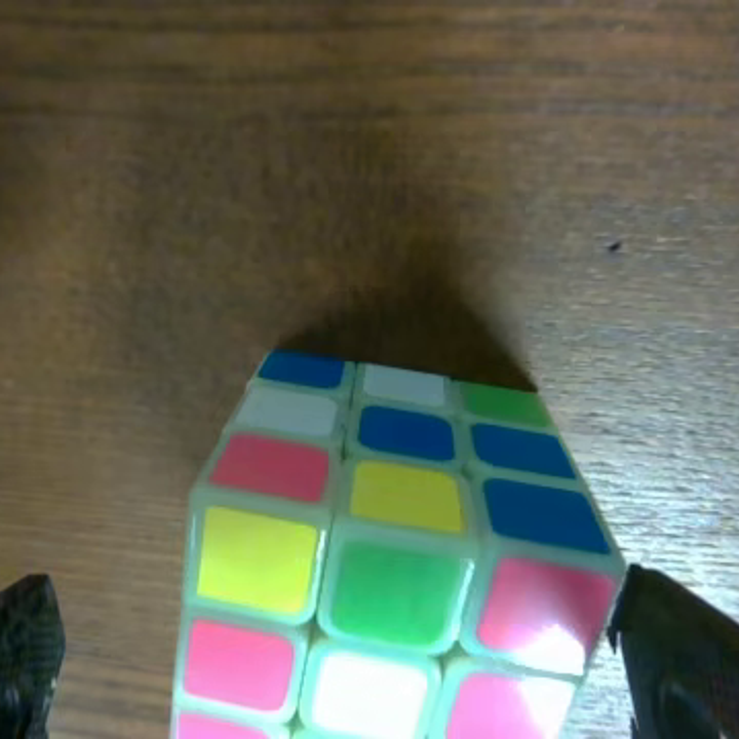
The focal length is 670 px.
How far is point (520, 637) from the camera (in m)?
0.085
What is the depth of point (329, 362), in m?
0.131
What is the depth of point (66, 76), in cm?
12.2
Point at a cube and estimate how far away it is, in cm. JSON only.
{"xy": [407, 565], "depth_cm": 8.3}
